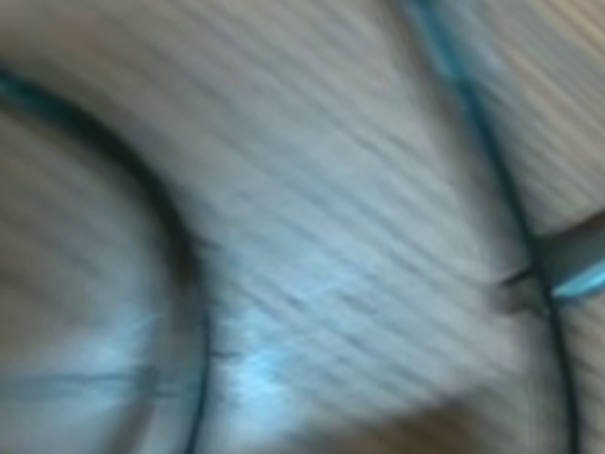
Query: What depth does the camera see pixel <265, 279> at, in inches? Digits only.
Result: 4.8
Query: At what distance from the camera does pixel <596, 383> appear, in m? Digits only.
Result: 0.139
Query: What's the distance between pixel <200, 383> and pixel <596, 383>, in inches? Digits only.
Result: 3.0
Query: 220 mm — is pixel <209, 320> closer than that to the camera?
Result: yes
